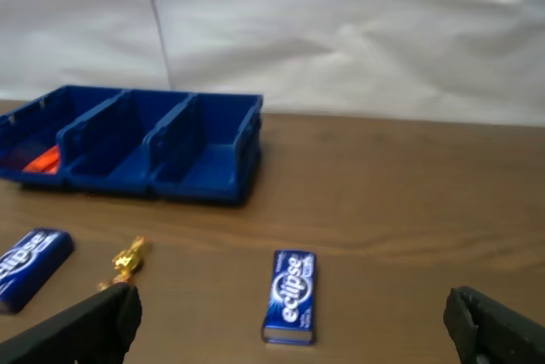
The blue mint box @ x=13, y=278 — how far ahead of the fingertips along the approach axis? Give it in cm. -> 12.2 cm
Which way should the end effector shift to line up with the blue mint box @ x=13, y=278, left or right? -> left
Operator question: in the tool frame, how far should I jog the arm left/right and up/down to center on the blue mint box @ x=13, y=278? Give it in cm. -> left 23.4 cm, down 12.1 cm
